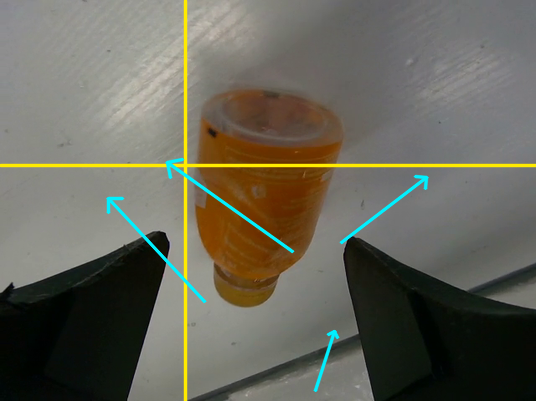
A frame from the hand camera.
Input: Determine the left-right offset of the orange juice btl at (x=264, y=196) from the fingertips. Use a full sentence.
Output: The TCP must translate sideways to align with the orange juice btl at (x=264, y=196), by 4 mm to the right.
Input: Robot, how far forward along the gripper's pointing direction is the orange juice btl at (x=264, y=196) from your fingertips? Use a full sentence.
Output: The axial distance from the jaws to the orange juice btl at (x=264, y=196) is 7 mm.
